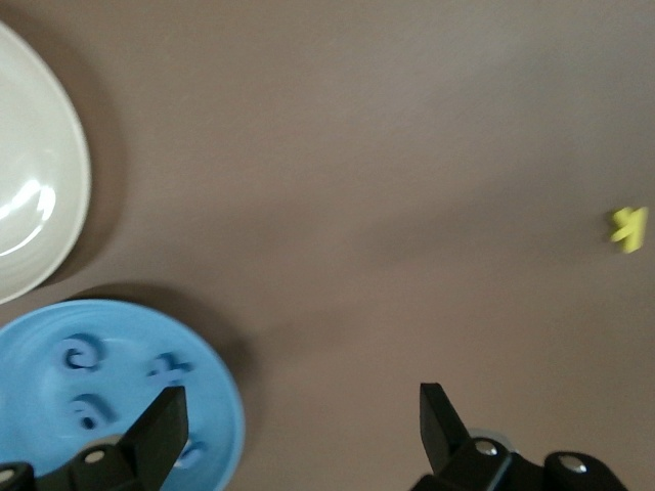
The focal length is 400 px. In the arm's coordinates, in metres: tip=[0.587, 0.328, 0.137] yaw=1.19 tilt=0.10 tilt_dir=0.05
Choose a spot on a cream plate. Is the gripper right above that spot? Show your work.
Cream plate: at (44, 152)
Where the gripper would land: (305, 287)
Error right in the image: about -0.175 m
Error up in the image: about 0.102 m
Image right, in the arm's axes = (cos(yaw), sin(yaw)) = (cos(1.19), sin(1.19)) = (0.372, 0.928)
Image up, in the arm's axes = (-sin(yaw), cos(yaw)) = (-0.928, 0.372)
Move = error right * image right + error up * image up = -0.175 * (0.372, 0.928) + 0.102 * (-0.928, 0.372) = (-0.160, -0.124) m
Target = tip + move = (0.587, 0.328) + (-0.160, -0.124) = (0.427, 0.204) m
Distance to move = sqrt((-0.160)^2 + (-0.124)^2) = 0.202 m
Lined up (within 0.02 m)? 0.202 >= 0.02, so no
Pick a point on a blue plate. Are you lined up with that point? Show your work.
Blue plate: at (85, 363)
Where the gripper would land: (305, 287)
Error right in the image: about -0.164 m
Error up in the image: about -0.050 m
Image right, in the arm's axes = (cos(yaw), sin(yaw)) = (cos(1.19), sin(1.19)) = (0.372, 0.928)
Image up, in the arm's axes = (-sin(yaw), cos(yaw)) = (-0.928, 0.372)
Move = error right * image right + error up * image up = -0.164 * (0.372, 0.928) + (-0.050) * (-0.928, 0.372) = (-0.015, -0.171) m
Target = tip + move = (0.587, 0.328) + (-0.015, -0.171) = (0.572, 0.157) m
Distance to move = sqrt((-0.015)^2 + (-0.171)^2) = 0.172 m
Lined up (within 0.02 m)? 0.172 >= 0.02, so no
